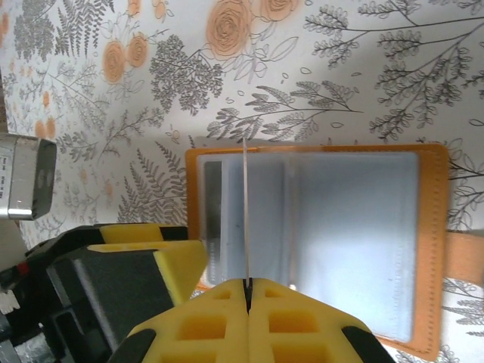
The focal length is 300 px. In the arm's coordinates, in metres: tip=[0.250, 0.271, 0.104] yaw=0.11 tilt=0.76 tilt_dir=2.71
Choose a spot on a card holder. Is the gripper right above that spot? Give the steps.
Card holder: pixel (431, 227)
Going straight down, the gripper lands at: (339, 240)
Error right in the picture: about 0.039 m
Error up in the picture: about 0.010 m
Picture right, in the arm's axes = (cos(yaw), sin(yaw)) = (cos(0.11), sin(0.11)) = (0.994, 0.110)
Picture up, in the arm's axes = (-sin(yaw), cos(yaw)) = (-0.110, 0.994)
Move = error right * picture right + error up * picture up = 0.039 * (0.994, 0.110) + 0.010 * (-0.110, 0.994) = (0.038, 0.014) m
Goal = tip + move = (0.250, 0.271) + (0.038, 0.014) = (0.288, 0.285) m
Distance to move = sqrt(0.038^2 + 0.014^2) = 0.040 m
Lined up (within 0.02 m)? 0.040 >= 0.02, so no
